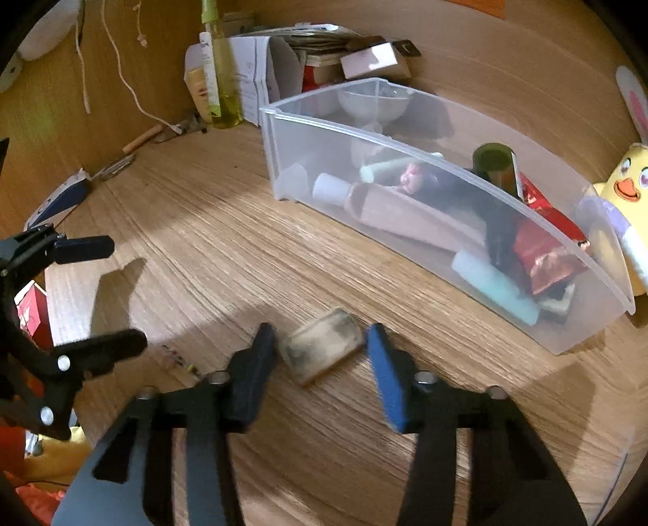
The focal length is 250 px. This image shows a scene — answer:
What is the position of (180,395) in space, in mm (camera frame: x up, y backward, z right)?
(-44, -68, -48)

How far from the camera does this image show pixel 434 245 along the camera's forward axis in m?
0.134

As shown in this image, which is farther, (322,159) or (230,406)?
(322,159)

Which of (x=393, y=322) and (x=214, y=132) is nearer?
(x=393, y=322)

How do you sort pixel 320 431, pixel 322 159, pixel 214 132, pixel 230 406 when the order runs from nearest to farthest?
pixel 230 406 → pixel 320 431 → pixel 322 159 → pixel 214 132

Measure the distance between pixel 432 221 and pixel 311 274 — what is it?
0.077 metres

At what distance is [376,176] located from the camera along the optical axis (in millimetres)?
126

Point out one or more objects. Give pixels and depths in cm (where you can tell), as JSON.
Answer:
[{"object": "clear plastic bin", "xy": [405, 138]}, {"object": "small worn tan block", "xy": [322, 349], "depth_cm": 11.4}]

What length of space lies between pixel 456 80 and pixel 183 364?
41.5cm

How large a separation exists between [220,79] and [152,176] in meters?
0.162

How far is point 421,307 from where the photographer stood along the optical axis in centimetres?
13.7

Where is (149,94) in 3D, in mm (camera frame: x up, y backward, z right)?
(300, -276, -293)

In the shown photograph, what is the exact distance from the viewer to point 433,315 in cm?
13.3

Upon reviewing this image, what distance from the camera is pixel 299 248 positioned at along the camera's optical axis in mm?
165

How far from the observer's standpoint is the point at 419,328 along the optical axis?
0.129m

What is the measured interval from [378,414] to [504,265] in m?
0.099

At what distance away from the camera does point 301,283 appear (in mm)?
149

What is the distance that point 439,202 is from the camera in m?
0.112
